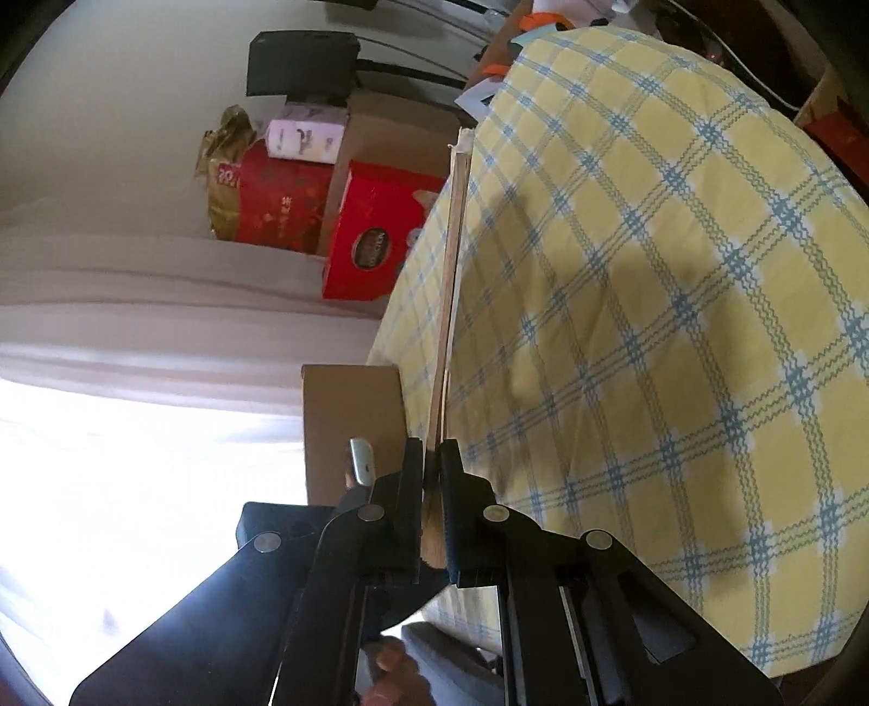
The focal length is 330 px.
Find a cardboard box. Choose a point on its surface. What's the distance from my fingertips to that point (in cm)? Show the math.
Where the fingertips would meet: at (429, 452), depth ≈ 12.9 cm
Cardboard box: at (353, 419), depth ≈ 34.7 cm
Ahead = object depth - fingertip depth = 34.7 - 12.9 = 21.8 cm
Right of the fingertips ≈ -7.9 cm
Down from the fingertips ≈ 2.7 cm
Total distance = √(ahead² + right² + down²) = √(21.8² + (-7.9)² + 2.7²) = 23.3 cm
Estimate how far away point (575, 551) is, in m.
0.07
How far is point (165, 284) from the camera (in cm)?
56.2
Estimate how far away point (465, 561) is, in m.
0.07
